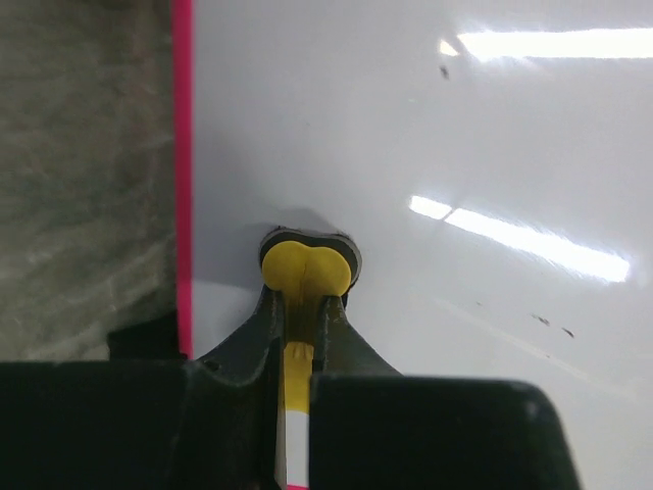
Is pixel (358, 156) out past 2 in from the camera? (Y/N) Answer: Y
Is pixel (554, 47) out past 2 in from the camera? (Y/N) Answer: Y
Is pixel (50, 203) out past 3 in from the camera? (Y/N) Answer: Y
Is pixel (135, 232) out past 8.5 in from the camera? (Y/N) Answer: N
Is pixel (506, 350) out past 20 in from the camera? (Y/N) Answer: N
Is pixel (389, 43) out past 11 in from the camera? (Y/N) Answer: N
